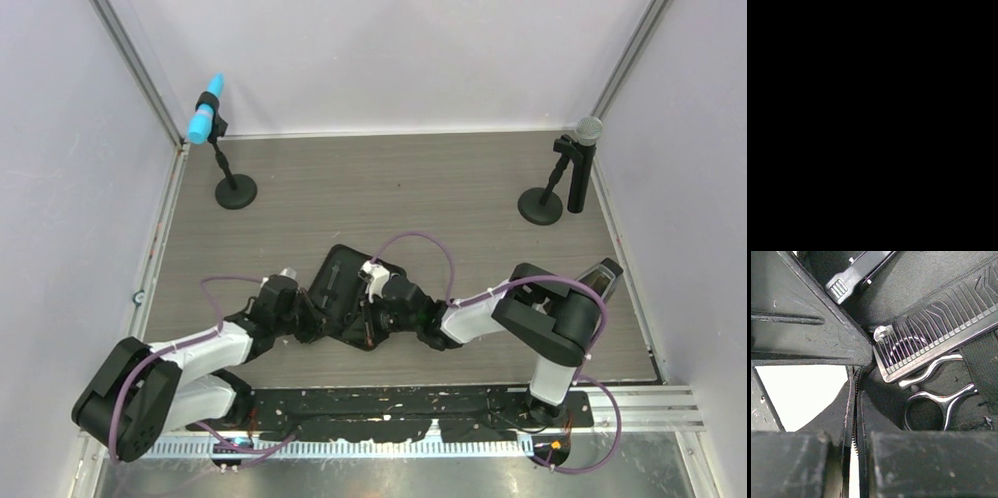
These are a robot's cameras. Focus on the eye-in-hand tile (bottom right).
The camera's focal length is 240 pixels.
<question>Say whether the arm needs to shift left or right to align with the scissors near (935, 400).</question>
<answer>Right</answer>
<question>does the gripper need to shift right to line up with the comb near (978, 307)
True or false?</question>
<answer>True</answer>
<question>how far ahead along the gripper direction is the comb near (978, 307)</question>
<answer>About 0.5 centimetres</answer>
